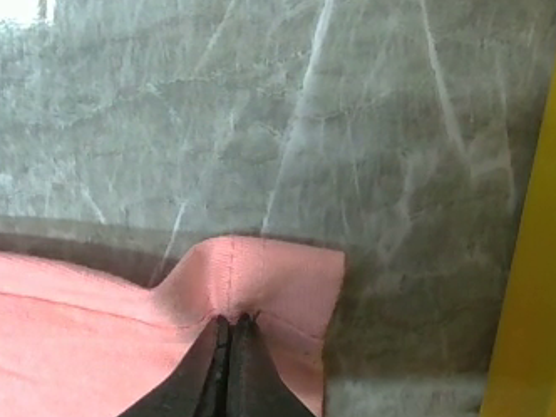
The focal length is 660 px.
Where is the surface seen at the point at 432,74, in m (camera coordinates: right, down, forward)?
(0.031, -0.027, 0.134)

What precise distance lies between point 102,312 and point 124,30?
0.198 ft

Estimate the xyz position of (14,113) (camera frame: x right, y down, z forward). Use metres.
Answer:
(-0.053, -0.019, 0.131)

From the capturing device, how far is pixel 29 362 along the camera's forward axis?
0.482ft

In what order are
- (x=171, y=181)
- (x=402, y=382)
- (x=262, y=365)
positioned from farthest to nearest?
(x=402, y=382) → (x=171, y=181) → (x=262, y=365)

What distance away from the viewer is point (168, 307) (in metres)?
0.14

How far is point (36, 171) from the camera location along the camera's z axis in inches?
5.30

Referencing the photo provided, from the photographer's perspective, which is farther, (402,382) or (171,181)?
(402,382)

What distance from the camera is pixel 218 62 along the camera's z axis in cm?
13.1

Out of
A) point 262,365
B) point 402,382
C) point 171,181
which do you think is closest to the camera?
point 262,365

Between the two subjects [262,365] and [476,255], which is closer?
[262,365]

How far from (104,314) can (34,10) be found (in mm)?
64

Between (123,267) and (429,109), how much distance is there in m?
0.07

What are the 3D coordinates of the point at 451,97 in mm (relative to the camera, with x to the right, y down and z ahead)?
(35, -22, 136)

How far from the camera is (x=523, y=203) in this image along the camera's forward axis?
0.474ft

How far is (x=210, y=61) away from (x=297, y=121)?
0.02 meters

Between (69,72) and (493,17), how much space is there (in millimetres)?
83

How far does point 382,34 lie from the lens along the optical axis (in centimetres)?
13.1

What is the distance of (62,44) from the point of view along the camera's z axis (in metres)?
0.13

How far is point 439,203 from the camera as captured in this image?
0.471 feet

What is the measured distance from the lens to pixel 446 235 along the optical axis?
5.75 inches

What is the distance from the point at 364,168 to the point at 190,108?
0.04 metres

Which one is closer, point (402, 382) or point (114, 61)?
point (114, 61)
